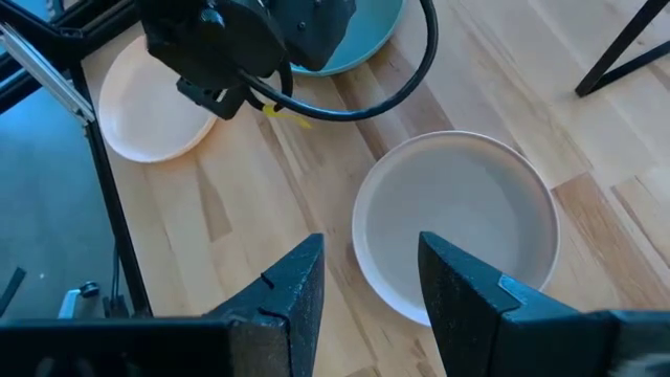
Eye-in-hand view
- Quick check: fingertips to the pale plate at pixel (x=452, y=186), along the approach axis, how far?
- approximately 8.9 inches
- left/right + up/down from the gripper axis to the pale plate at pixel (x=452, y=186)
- right by 4.0 inches / down by 2.5 inches
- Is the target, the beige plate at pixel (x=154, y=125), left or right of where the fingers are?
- left
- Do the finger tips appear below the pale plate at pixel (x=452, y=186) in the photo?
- yes
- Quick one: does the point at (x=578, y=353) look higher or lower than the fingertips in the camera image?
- lower
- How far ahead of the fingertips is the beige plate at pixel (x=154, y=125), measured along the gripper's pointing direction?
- approximately 13.9 inches
